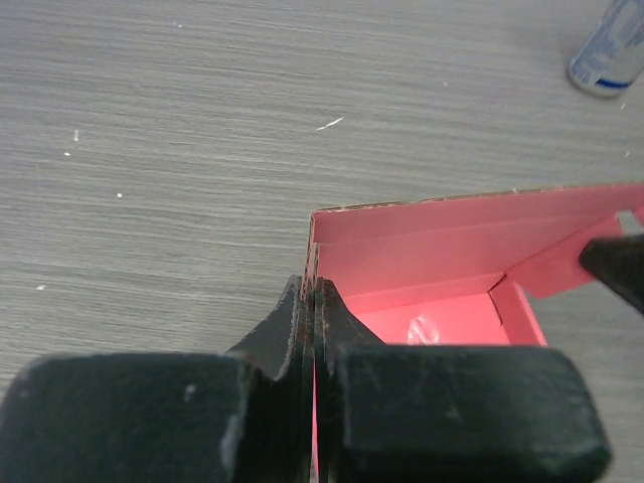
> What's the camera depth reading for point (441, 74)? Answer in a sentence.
Point (441, 74) is at a depth of 0.342 metres.
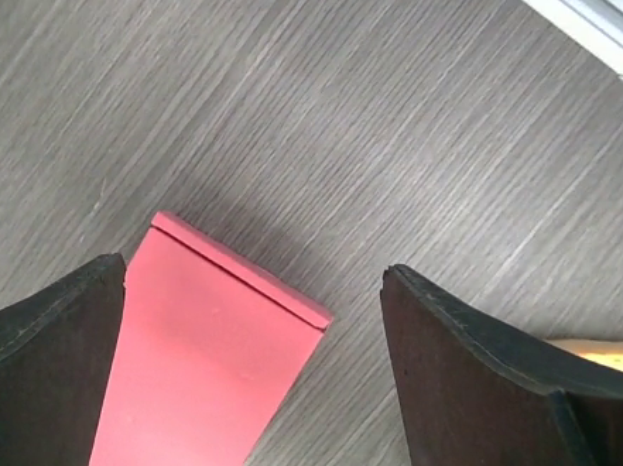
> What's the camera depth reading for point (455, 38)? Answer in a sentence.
Point (455, 38) is at a depth of 0.239 metres.
